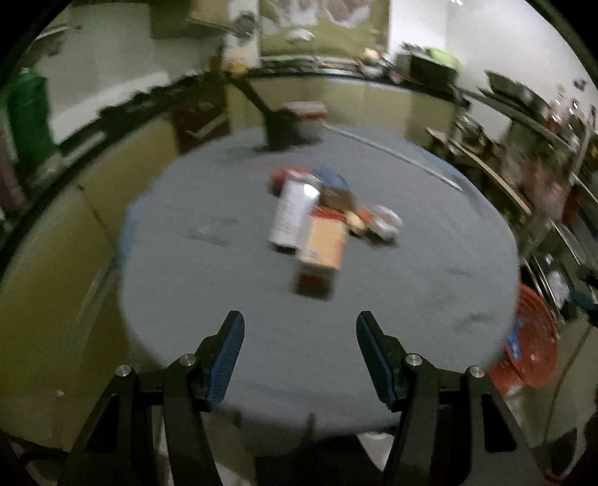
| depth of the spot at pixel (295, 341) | 9.3 inches. |
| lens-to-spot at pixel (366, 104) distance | 51.0 inches. |
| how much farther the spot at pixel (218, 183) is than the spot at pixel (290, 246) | 5.5 inches. |
